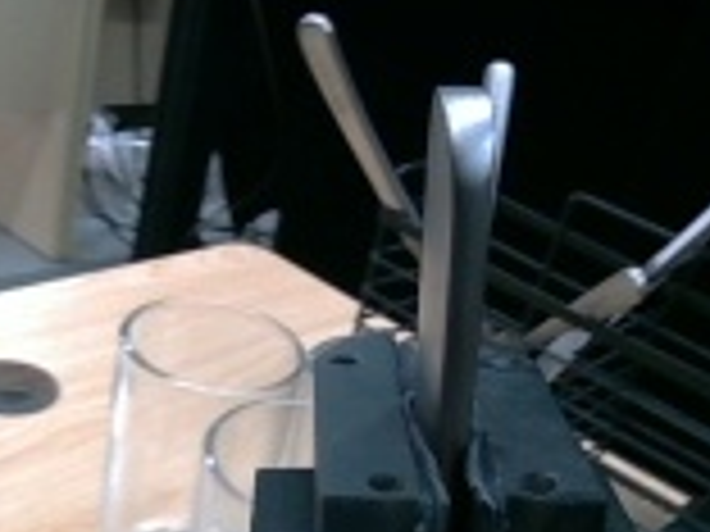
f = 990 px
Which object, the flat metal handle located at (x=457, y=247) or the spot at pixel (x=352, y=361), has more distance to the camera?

The spot at pixel (x=352, y=361).

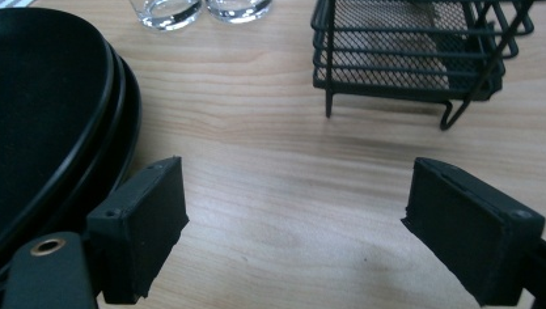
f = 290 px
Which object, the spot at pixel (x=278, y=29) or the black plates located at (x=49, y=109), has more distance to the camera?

The spot at pixel (x=278, y=29).

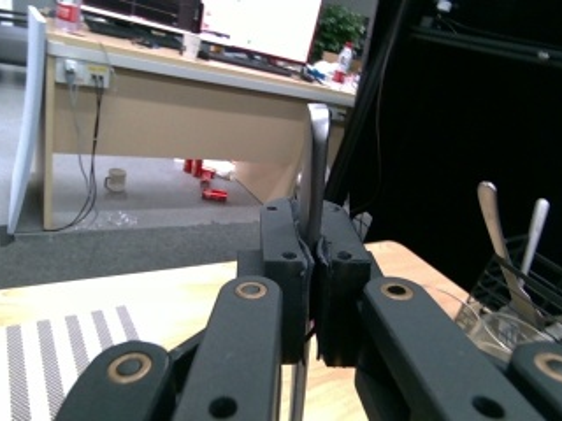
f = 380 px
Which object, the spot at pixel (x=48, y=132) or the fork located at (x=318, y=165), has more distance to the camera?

The spot at pixel (x=48, y=132).

